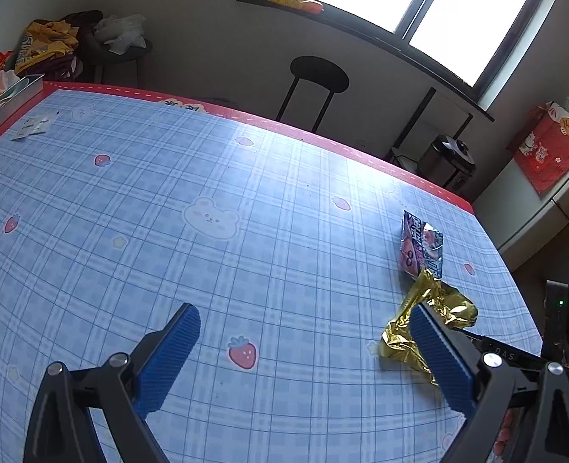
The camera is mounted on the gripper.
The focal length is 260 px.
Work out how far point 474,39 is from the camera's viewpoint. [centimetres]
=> Maybe 90.1 cm.
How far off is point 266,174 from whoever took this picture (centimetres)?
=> Roughly 36.9 cm from the viewpoint.
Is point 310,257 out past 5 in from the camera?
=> yes
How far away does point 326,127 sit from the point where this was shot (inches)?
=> It's 51.1 in away.
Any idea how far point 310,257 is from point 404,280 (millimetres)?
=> That's roughly 137 mm.
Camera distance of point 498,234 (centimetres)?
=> Looks like 129.1 cm.
